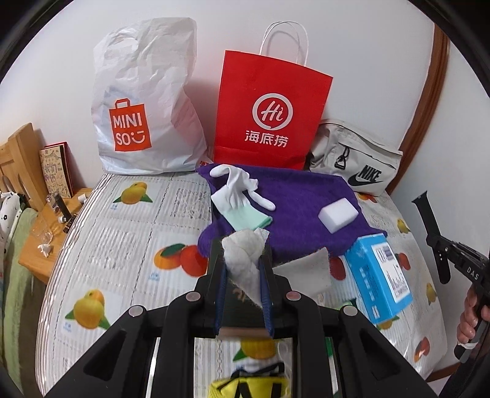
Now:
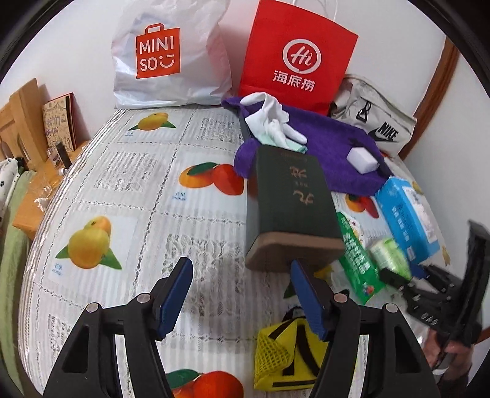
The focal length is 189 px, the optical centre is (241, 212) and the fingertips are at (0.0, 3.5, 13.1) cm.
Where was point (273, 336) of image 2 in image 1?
[219, 388]
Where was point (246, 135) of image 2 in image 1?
[212, 213]
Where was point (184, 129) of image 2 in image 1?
[160, 203]
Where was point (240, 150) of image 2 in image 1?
[202, 236]
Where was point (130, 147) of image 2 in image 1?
[114, 223]
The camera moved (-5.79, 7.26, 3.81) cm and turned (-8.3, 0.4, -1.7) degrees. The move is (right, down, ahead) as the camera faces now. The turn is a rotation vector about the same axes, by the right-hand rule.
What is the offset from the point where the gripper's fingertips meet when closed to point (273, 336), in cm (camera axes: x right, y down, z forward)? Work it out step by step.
Same point in image 1: (219, 388)
Lens distortion: too large to triangulate
Estimated depth: about 13.1 cm
Right of the camera: about 2.6 cm
Down from the camera: about 10.3 cm
From the fingertips = (right, down, depth) - fingertips = (2.6, 10.3, 13.1) - (0.0, 3.5, 13.1) = (2.6, 6.8, 0.0) cm
Between the fingers? no
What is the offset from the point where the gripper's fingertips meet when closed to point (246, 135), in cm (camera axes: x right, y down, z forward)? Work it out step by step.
Same point in image 1: (212, 213)
Lens distortion: too large to triangulate
Estimated depth: about 26.7 cm
Right of the camera: about 0.7 cm
Down from the camera: about -11.7 cm
From the fingertips = (right, down, depth) - fingertips = (0.7, -11.7, 26.7) - (0.0, 3.5, 13.1) = (0.7, -15.2, 13.6) cm
Between the fingers? no
